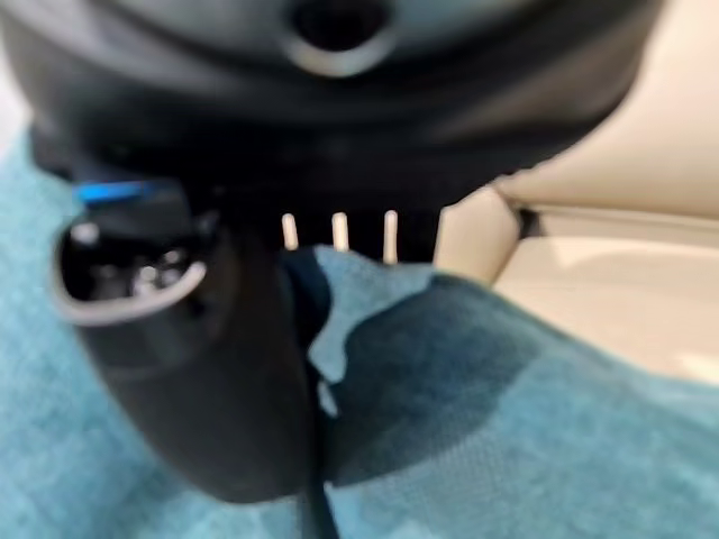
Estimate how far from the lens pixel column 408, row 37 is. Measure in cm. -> It's roughly 4.3 centimetres from the lens.
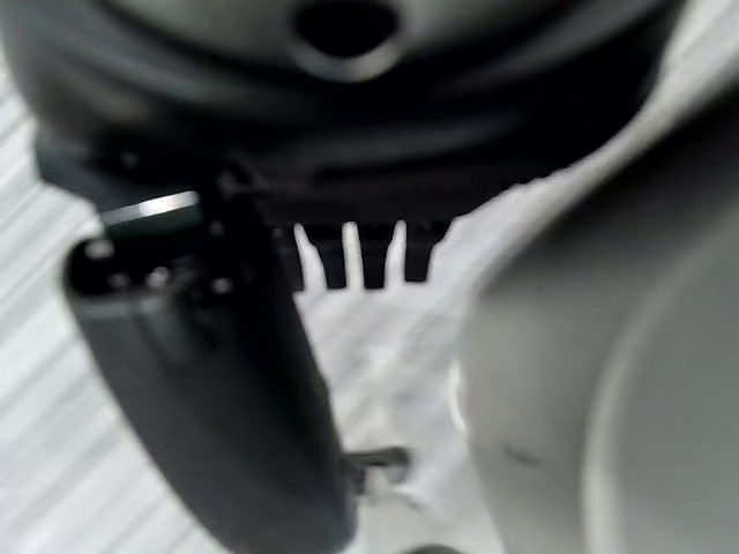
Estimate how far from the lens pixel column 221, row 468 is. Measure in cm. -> It's roughly 6.9 centimetres from the lens.
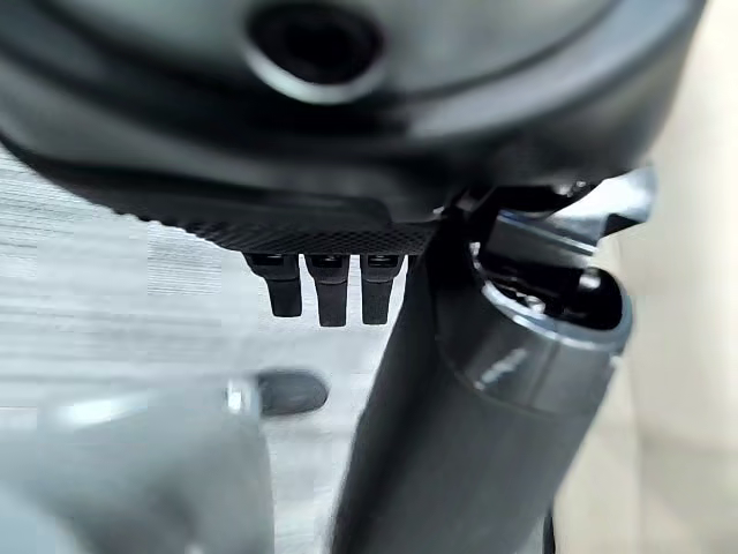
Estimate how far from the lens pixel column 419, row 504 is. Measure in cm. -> It's roughly 6.9 centimetres from the lens.
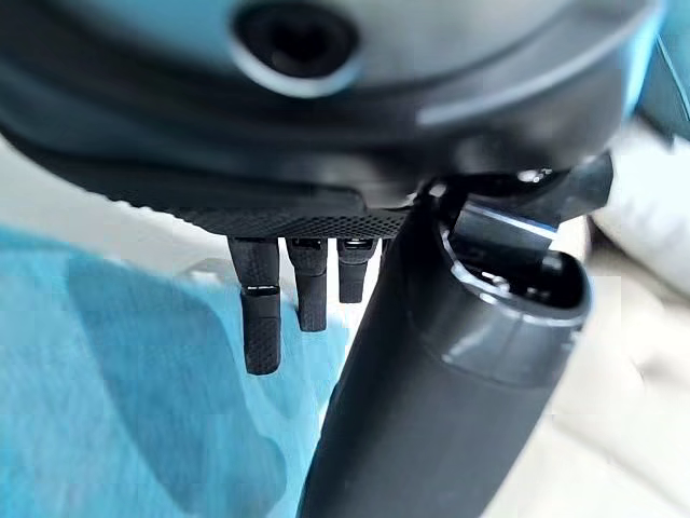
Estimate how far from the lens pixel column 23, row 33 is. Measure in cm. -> It's roughly 3.6 centimetres from the lens.
